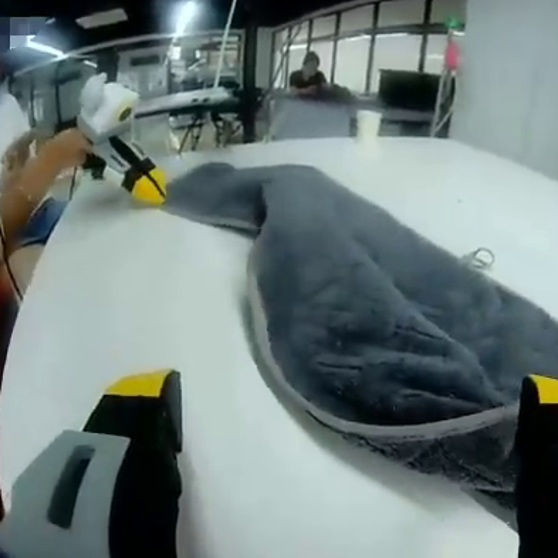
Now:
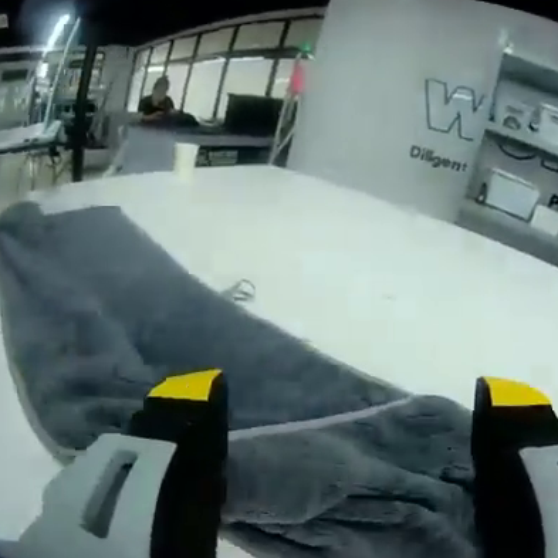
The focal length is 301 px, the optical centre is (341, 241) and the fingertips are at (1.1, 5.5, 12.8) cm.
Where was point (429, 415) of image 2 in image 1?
out of view
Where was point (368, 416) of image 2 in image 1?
out of view
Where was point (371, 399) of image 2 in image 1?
out of view
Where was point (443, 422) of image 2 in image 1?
out of view
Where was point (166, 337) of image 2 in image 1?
[426, 297]
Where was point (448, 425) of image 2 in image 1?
out of view
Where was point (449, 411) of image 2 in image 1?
out of view
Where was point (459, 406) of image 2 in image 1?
out of view
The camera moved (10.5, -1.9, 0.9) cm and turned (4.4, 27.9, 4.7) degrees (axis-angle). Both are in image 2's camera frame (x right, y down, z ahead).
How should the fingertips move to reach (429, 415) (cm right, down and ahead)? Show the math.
In image 1: out of view, so can't triangulate
Depth by eye ~ 19.4 cm
Right of the camera ~ 6.7 cm
Down from the camera ~ 13.2 cm
Offset = (right, down, depth) - fingertips = (6.7, 13.2, 19.4) - (1.1, 5.5, 12.8) = (5.6, 7.7, 6.6) cm
Between the fingers? no
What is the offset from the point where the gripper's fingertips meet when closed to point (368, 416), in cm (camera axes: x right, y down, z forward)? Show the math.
In image 1: out of view, so can't triangulate
Depth by eye ~ 19.4 cm
Right of the camera ~ 2.0 cm
Down from the camera ~ 12.9 cm
Offset = (right, down, depth) - fingertips = (2.0, 12.9, 19.4) - (1.1, 5.5, 12.8) = (0.9, 7.4, 6.6) cm
Between the fingers? no
